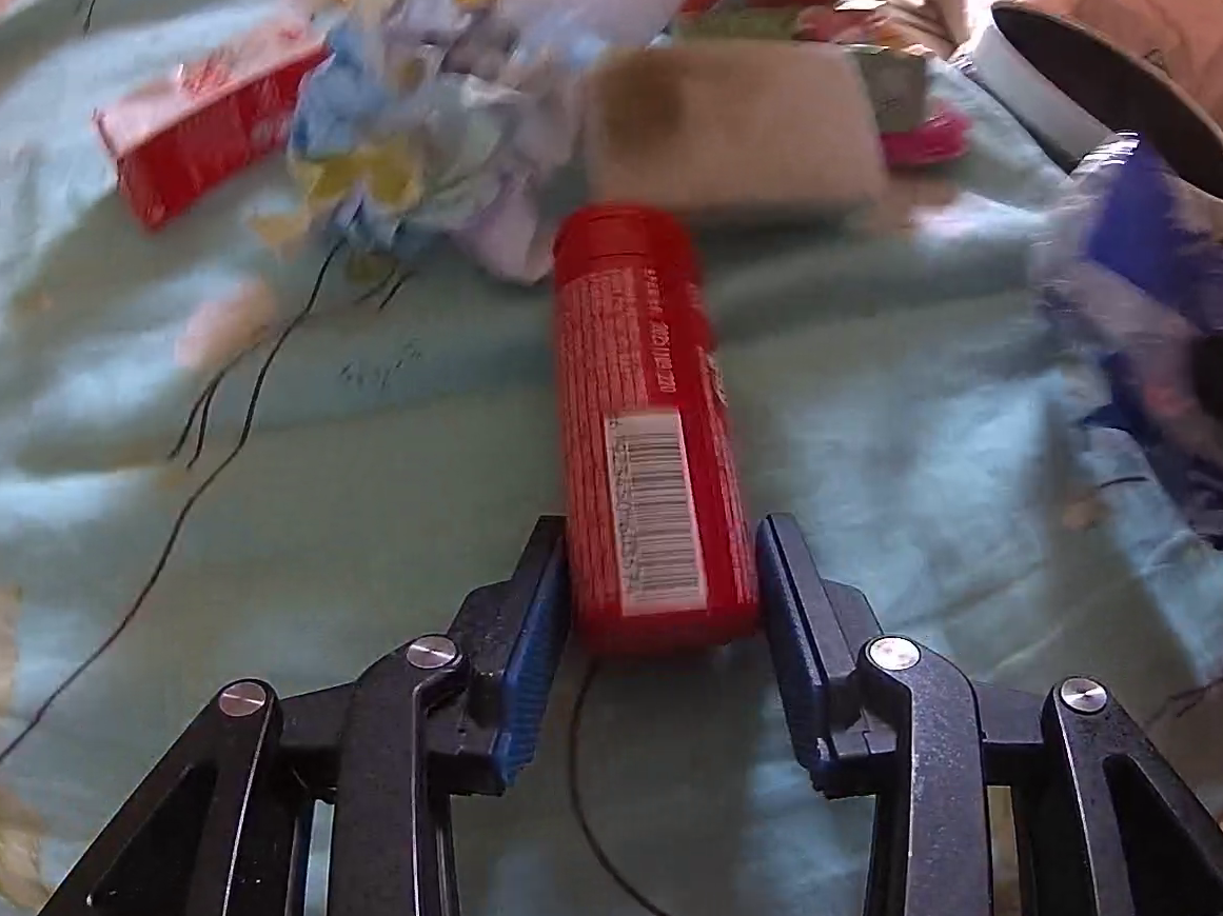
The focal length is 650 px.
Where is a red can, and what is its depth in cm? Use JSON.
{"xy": [657, 530], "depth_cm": 10.0}
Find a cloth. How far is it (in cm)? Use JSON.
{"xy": [177, 463], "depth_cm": 11.9}
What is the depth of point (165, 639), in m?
0.10
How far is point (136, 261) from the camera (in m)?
0.15
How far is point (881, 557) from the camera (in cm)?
13.0
